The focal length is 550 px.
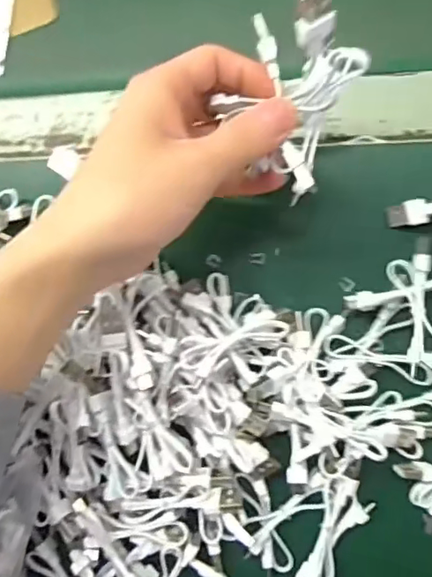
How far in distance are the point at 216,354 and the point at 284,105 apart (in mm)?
132

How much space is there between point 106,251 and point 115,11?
0.46 m

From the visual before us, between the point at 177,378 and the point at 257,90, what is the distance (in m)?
0.16

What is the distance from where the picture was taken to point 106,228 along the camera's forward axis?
224mm

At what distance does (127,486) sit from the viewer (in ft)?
1.04

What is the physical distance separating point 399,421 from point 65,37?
508 millimetres

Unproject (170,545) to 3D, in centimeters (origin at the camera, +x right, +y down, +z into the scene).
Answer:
(-2.7, 15.1, 32.7)

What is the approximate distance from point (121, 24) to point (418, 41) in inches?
12.86

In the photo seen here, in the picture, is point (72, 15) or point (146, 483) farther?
point (72, 15)

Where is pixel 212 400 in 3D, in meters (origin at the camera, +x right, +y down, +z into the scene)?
(-0.002, 0.062, 0.307)

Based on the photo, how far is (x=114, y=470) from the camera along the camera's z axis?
320 mm

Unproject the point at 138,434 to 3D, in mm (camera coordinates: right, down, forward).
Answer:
(-45, 85, 321)

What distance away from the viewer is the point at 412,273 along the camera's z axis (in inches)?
12.38

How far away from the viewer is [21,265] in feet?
0.73

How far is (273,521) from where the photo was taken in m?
0.33

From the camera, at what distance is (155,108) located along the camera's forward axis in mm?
252

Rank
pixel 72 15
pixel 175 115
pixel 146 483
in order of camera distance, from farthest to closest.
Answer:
pixel 72 15
pixel 146 483
pixel 175 115

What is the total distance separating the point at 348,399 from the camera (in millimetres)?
321

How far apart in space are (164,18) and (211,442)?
1.599ft

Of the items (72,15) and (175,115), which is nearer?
(175,115)

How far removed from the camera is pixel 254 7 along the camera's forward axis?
2.028ft

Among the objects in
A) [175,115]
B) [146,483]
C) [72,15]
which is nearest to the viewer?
[175,115]
